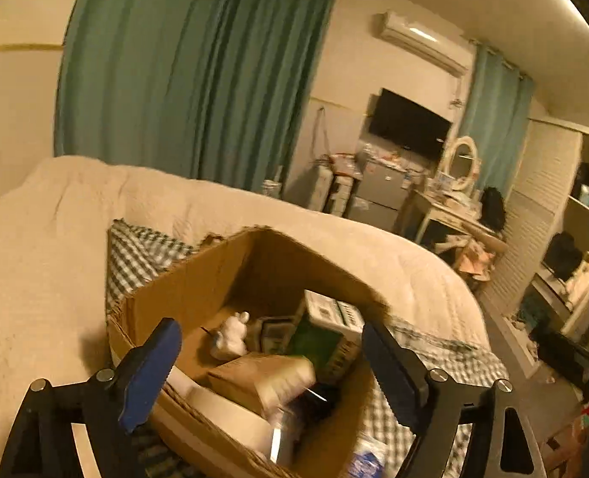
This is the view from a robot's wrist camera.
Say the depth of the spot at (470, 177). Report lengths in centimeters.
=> 203.1 cm
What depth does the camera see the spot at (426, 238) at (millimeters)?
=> 1956 mm
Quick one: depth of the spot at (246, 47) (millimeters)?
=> 1803 mm
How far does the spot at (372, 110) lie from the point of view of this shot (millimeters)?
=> 1983 mm
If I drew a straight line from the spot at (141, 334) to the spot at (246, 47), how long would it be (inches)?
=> 93.8 in
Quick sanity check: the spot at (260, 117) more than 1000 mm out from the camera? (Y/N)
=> Y
